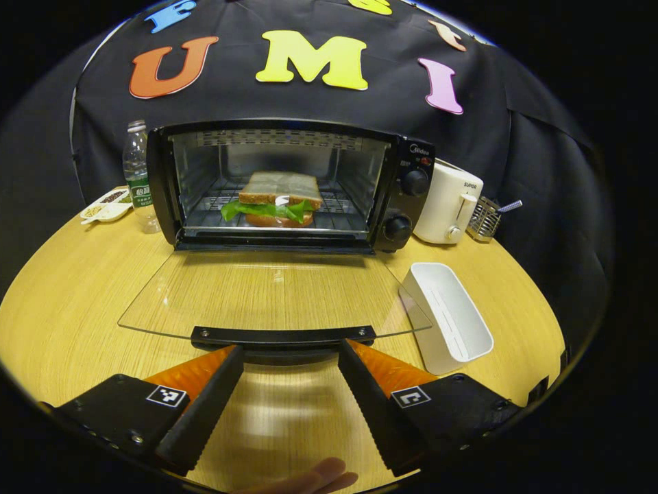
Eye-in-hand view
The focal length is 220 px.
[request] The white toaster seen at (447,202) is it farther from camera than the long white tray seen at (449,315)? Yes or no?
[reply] Yes
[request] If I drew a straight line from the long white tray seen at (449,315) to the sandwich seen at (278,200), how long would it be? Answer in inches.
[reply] 10.4 inches
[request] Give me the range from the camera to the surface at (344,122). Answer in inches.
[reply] 21.2 inches
